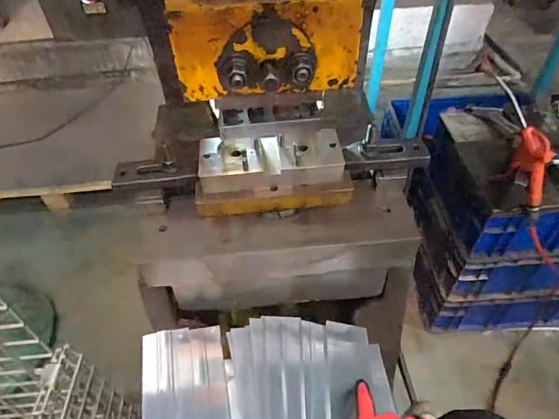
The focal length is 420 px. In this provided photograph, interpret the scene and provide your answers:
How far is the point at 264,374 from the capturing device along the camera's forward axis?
541 millimetres

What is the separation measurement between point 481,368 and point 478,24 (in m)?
1.40

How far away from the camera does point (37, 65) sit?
1.74 meters

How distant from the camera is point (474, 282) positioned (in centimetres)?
100.0

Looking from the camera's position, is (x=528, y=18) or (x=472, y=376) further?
(x=528, y=18)

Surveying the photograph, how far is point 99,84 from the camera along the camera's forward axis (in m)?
1.70

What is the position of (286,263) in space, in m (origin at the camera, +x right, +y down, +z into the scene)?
(0.009, 0.068, 0.538)

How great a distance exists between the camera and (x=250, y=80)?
15.60 inches

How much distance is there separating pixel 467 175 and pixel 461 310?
40.9 cm

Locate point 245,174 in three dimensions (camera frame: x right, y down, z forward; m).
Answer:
(-0.045, -0.046, 0.549)

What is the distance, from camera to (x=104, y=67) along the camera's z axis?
1672mm

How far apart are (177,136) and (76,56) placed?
120.6 centimetres

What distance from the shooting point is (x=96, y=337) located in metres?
1.25

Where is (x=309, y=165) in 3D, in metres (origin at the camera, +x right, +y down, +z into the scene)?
(0.038, -0.055, 0.541)

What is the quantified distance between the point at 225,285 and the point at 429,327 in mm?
779

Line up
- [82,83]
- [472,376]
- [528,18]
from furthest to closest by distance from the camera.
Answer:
1. [528,18]
2. [82,83]
3. [472,376]

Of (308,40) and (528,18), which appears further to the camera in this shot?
(528,18)

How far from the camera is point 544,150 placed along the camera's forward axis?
679 millimetres

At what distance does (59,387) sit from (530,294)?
1.04 m

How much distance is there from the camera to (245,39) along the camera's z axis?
1.215 ft

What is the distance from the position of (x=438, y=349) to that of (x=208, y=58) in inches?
37.71

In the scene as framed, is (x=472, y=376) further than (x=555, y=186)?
Yes

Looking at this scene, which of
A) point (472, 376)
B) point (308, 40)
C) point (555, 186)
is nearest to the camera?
point (308, 40)
